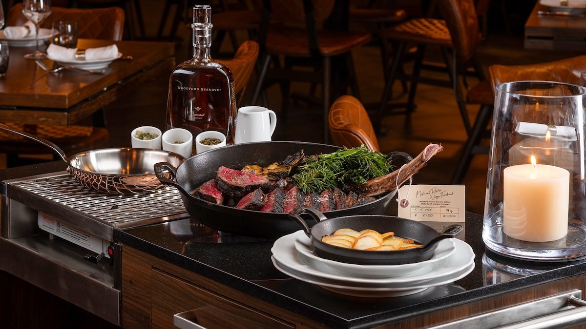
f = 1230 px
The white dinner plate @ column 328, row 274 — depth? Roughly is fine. 162 cm.
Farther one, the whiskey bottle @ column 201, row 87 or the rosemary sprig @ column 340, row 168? The whiskey bottle.
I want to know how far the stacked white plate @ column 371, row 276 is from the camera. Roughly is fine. 161 cm.
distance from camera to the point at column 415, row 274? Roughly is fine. 163 cm.
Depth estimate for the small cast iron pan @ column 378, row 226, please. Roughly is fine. 174 cm.
